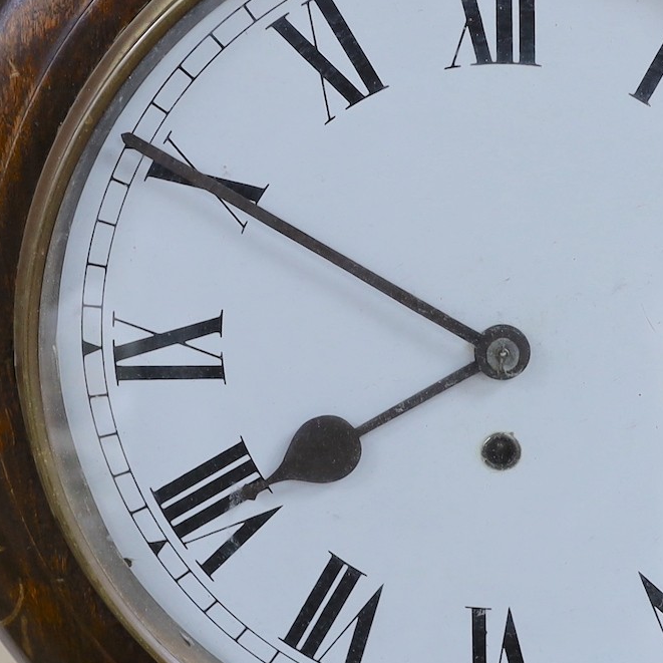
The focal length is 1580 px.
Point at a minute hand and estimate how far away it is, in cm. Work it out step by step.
Position in the image: (300, 237)
Endpoints: (122, 136), (477, 339)
Span in pixels = √((477 - 122)² + (339 - 136)²) = 409 px
Real span ≈ 13.4 cm
Depth = focal length × real span / span in pixels = 1580 × 13.4 / 409 = 51.8 cm
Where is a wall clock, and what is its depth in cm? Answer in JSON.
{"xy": [502, 295], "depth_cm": 52.8}
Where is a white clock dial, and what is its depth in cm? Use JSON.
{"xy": [607, 299], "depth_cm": 52.5}
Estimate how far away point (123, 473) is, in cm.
52.4
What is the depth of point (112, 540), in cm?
52.3
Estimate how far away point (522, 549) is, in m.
0.529
